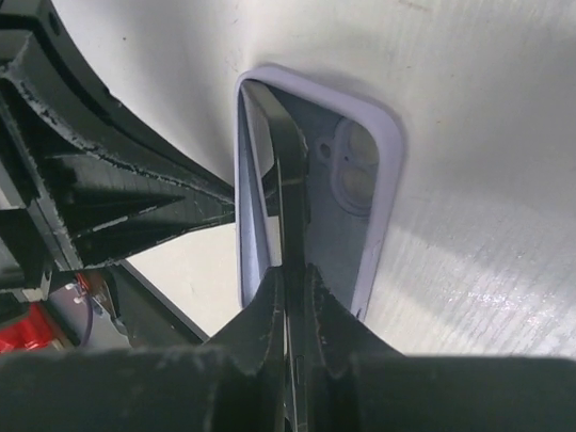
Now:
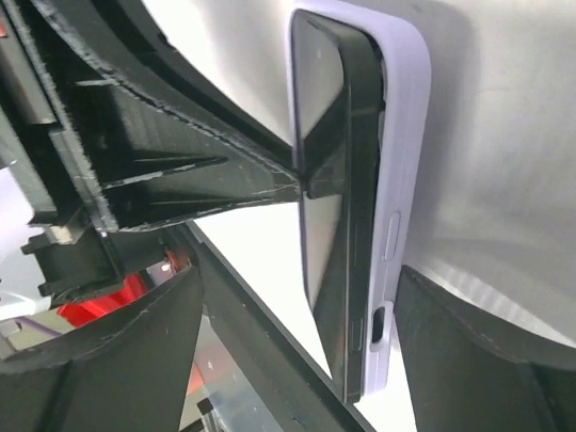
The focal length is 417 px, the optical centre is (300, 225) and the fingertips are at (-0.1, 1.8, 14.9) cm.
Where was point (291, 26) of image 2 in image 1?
[239, 94]
